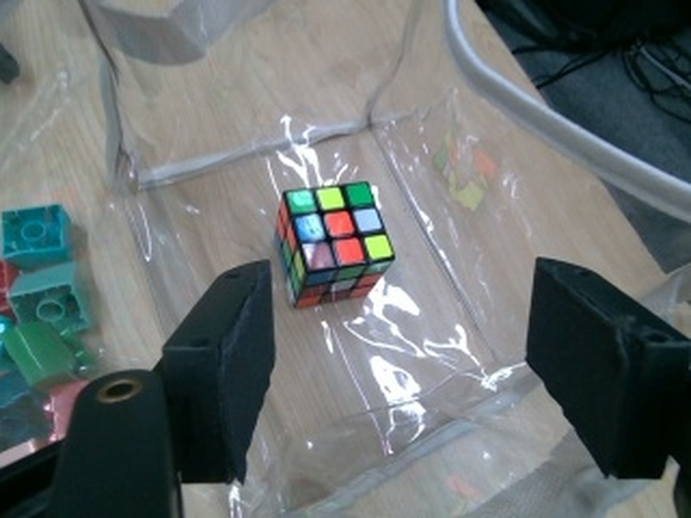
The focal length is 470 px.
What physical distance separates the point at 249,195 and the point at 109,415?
0.289 meters

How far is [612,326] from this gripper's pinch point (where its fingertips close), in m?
0.050

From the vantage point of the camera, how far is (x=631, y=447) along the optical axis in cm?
6.9

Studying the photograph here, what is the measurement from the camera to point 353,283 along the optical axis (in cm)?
29.6

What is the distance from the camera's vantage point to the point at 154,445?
0.181 ft

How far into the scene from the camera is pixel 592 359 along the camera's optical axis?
75 mm

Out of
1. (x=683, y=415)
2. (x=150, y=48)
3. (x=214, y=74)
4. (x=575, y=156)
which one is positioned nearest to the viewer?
(x=683, y=415)

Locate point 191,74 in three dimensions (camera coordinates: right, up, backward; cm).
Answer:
(-12.2, 14.6, -37.6)

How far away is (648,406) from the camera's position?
67 mm

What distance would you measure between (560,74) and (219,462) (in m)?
1.670

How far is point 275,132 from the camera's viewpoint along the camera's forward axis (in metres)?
0.366

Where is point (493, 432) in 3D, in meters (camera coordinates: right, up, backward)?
(0.095, -0.112, -0.299)

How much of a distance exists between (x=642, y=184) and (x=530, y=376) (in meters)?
0.202

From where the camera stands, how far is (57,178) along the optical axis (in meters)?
0.319

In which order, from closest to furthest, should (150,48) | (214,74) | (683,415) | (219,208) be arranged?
(683,415) < (150,48) < (219,208) < (214,74)

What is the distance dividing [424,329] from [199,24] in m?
0.226

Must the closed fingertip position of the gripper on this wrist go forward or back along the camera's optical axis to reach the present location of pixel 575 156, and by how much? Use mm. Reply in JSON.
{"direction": "forward", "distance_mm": 26}

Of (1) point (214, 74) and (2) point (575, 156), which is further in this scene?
(1) point (214, 74)

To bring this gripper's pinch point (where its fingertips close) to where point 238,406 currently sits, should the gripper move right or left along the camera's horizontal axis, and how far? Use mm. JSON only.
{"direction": "left", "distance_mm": 30}

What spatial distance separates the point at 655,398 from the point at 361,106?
1.187ft

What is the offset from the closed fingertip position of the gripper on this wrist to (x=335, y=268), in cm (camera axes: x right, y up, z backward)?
(-1.8, 0.1, -15.4)

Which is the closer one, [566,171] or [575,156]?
[575,156]

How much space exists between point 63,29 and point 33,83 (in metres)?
0.059

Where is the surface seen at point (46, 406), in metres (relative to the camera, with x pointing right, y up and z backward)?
(-0.147, -0.073, -0.235)

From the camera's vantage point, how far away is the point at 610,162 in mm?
135

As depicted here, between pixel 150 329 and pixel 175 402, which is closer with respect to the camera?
pixel 175 402

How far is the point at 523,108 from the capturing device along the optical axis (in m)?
0.142
